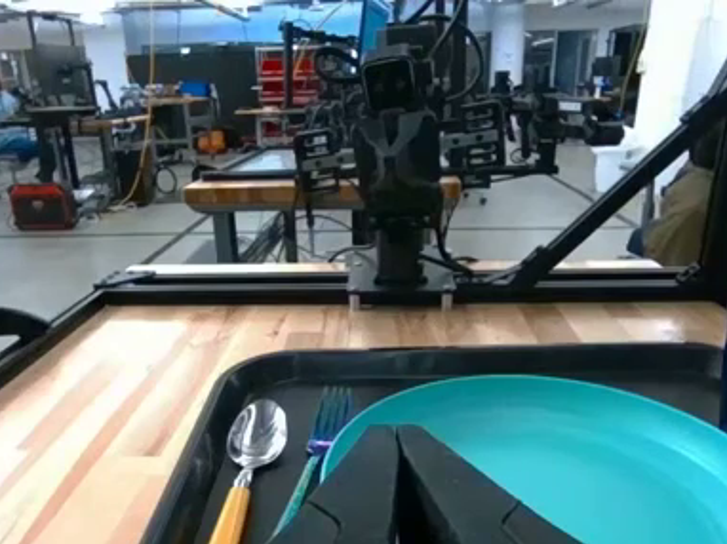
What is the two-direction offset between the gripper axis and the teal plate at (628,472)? 0.170 meters to the right; 0.151 meters down.
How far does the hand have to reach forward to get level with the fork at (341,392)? 0.373 meters.
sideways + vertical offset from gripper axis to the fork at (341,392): 0.013 meters to the left; 0.155 meters down.
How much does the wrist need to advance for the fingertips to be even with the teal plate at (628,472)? 0.242 meters.
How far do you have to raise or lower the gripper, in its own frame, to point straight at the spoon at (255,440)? 0.158 meters down.
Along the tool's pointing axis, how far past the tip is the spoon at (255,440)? 0.297 meters.
